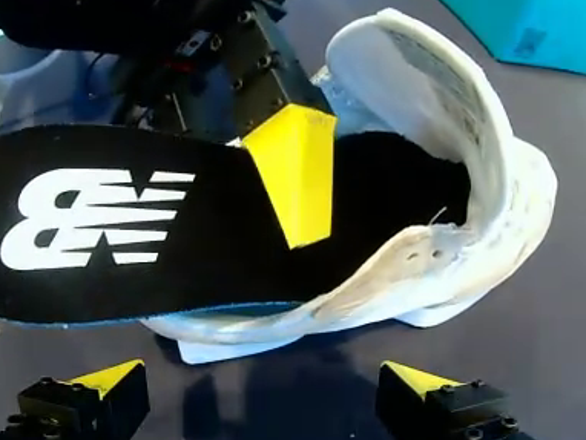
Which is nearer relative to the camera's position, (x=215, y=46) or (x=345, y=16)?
(x=215, y=46)

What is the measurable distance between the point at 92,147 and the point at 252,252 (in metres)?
0.051

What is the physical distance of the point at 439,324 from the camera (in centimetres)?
19.1

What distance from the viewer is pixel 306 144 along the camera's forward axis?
0.088 meters

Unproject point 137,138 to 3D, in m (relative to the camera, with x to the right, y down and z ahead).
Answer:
(-0.038, -0.021, 0.072)

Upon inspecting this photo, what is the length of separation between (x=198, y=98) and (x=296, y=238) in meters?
0.069

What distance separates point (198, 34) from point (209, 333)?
0.368ft

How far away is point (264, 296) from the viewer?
0.092 m

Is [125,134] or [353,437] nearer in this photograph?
[125,134]

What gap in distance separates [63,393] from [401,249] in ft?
0.343

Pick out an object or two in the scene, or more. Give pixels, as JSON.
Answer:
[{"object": "shoe", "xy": [441, 105]}]

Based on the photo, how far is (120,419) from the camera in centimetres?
7.2

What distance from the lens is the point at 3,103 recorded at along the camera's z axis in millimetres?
307

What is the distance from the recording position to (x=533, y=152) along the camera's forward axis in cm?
17.4

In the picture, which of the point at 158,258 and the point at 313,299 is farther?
the point at 313,299

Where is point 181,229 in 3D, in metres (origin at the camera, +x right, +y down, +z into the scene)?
(-0.027, 0.002, 0.076)

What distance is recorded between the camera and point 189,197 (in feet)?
0.261

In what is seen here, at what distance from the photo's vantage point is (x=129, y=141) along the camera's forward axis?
2.76 inches
